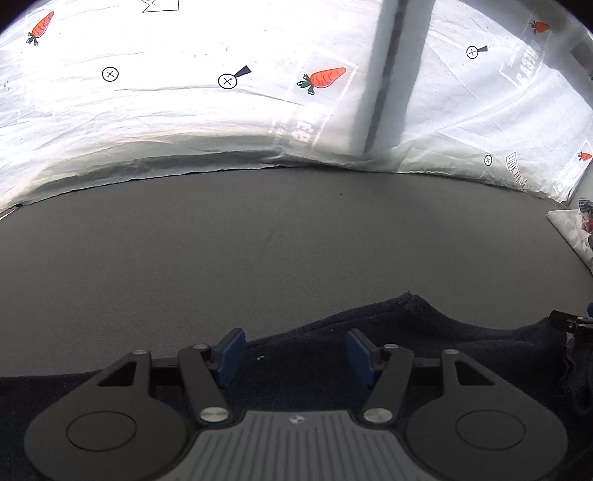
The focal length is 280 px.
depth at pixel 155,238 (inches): 11.7
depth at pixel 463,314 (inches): 10.5
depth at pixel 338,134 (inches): 16.5
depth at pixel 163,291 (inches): 9.8
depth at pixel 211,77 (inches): 12.6
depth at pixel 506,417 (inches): 1.9
